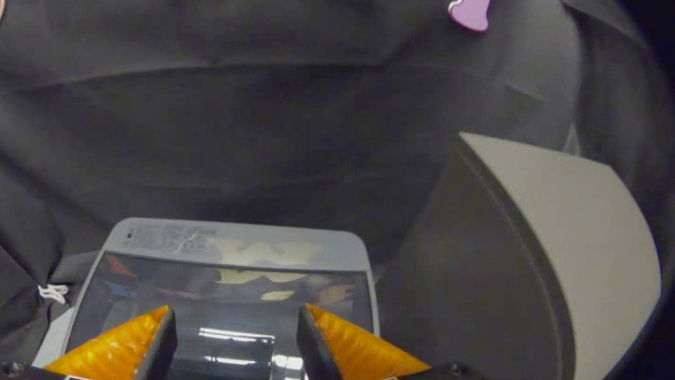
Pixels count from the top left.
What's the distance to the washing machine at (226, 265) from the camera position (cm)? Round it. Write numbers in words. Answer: thirty-two centimetres
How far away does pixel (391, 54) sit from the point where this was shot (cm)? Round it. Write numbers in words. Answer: fifty-three centimetres
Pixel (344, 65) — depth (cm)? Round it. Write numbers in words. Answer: fifty-two centimetres
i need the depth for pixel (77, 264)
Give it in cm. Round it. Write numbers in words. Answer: seventy-three centimetres
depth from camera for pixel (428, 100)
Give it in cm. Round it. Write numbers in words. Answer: sixty-three centimetres
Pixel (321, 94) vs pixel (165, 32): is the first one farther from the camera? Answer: yes
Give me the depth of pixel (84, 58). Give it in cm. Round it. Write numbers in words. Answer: thirty-four centimetres
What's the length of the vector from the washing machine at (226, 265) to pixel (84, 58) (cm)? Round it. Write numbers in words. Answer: forty-nine centimetres
